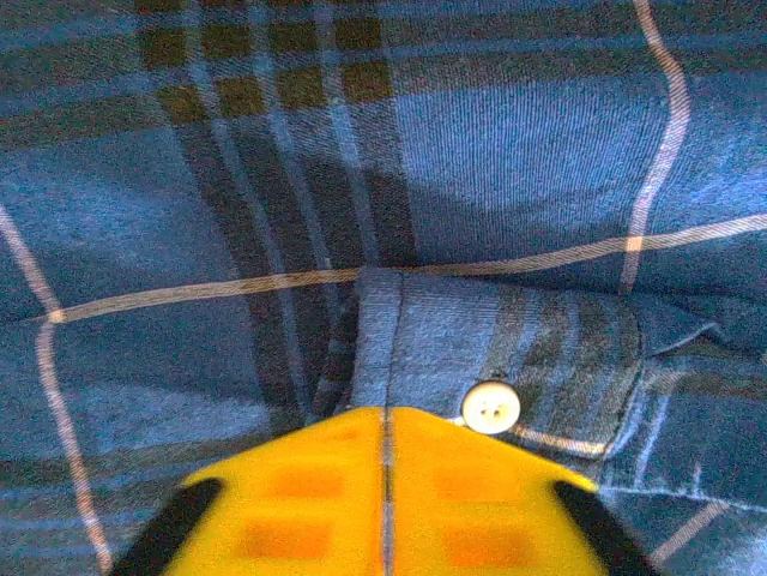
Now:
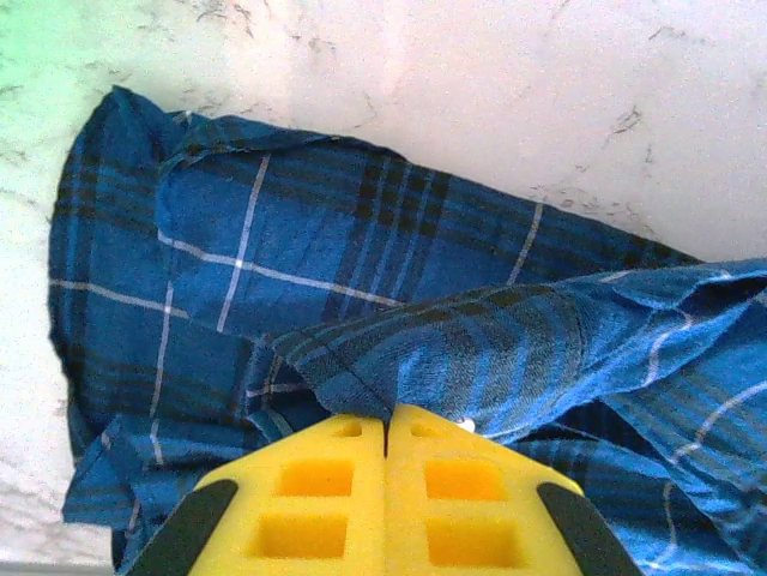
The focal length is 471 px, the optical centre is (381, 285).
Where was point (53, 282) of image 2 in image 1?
out of view
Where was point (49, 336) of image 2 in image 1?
out of view
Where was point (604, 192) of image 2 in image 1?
out of view
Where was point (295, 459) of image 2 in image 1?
on the gripper
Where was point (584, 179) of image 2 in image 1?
out of view
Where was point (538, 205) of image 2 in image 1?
out of view
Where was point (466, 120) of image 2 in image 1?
out of view
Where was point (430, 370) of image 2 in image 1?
moved
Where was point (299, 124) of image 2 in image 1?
out of view
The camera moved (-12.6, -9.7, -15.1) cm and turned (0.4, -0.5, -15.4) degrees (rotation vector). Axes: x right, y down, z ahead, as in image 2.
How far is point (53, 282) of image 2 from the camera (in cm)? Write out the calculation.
Match in image 1: out of view, so can't triangulate
Estimated depth: about 24.2 cm
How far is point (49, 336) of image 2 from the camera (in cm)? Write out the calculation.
Match in image 1: out of view, so can't triangulate
Estimated depth: about 24.9 cm
